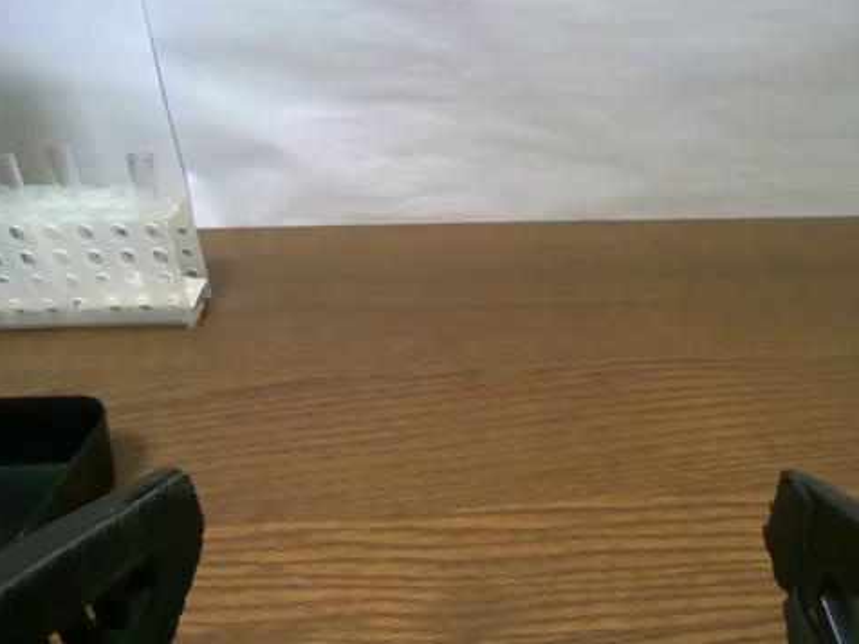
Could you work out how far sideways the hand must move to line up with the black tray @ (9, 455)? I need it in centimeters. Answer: 27.0 centimeters to the left
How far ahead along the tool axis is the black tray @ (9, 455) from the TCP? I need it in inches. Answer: 5.6 inches
